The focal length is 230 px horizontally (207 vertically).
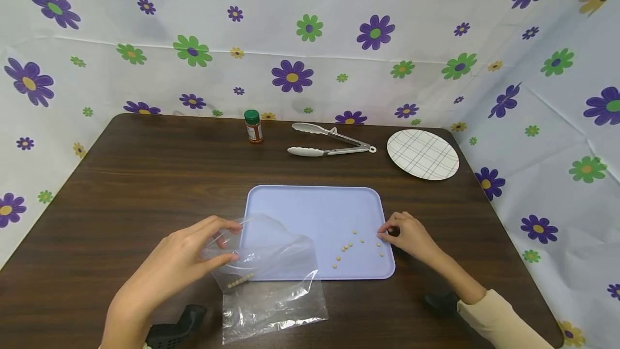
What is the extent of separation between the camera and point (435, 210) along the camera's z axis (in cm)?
53.2

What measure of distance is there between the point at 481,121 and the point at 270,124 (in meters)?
0.589

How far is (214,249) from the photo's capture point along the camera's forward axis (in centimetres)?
30.8

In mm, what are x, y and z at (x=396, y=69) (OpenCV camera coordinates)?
(201, -272, 525)

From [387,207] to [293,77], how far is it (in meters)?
0.404

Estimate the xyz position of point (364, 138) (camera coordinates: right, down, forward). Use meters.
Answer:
(0.155, -0.116, 0.646)

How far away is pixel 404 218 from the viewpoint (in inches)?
17.73

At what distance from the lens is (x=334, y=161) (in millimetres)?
601

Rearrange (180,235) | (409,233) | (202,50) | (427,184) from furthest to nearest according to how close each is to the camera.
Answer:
(427,184), (202,50), (409,233), (180,235)

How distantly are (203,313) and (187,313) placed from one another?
21mm

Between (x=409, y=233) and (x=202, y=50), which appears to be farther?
(x=202, y=50)

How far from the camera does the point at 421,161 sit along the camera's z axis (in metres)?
0.624

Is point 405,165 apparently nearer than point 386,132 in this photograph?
Yes

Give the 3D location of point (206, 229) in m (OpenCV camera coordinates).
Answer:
(-0.127, 0.075, 0.275)

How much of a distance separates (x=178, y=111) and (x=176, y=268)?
0.547 metres

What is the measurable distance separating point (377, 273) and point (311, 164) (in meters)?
0.315

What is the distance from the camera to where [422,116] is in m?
0.671

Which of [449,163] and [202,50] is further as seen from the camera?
[449,163]

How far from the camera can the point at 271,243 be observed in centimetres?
45.1

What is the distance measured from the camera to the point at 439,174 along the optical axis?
598mm

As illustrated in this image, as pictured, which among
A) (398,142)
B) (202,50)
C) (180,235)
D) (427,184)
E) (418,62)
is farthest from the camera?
(398,142)

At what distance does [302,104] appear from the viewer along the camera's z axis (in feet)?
2.039

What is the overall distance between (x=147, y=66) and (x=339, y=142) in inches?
19.50
